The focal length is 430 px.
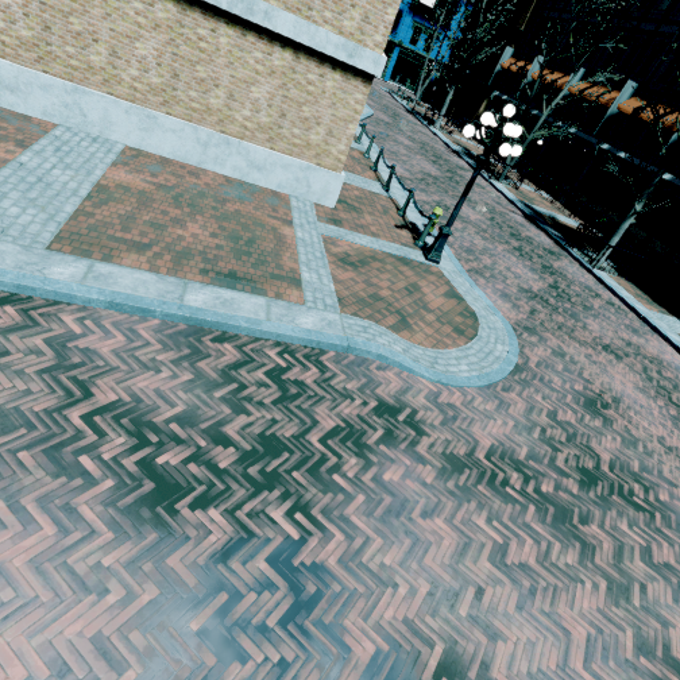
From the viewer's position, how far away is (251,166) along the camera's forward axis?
10.6 meters

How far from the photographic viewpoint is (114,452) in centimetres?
426

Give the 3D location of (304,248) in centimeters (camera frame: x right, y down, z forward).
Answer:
(-72, -186, 893)

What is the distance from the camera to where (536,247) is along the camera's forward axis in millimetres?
16461

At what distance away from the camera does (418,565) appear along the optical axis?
4399mm

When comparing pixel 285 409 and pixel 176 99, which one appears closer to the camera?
pixel 285 409

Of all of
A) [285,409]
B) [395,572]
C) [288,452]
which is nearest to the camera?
[395,572]

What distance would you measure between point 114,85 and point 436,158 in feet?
59.9

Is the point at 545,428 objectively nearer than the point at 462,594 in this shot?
No

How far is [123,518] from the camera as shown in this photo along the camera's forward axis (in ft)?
12.5

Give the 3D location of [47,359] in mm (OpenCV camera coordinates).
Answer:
(-3215, 221, 4854)

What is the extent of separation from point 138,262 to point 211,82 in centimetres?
521

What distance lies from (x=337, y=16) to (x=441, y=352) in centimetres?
725

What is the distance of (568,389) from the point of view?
27.9ft

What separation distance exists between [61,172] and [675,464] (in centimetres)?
1229

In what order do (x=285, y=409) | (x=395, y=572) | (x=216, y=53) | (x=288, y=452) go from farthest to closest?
(x=216, y=53) → (x=285, y=409) → (x=288, y=452) → (x=395, y=572)

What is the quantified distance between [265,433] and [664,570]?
557cm

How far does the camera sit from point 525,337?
970cm

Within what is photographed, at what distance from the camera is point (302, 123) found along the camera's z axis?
10.2m

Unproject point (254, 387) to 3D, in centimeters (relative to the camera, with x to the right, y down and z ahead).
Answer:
(-110, 62, 558)

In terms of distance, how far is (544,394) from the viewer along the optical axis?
316 inches

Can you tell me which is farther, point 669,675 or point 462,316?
point 462,316

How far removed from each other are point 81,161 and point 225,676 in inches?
352
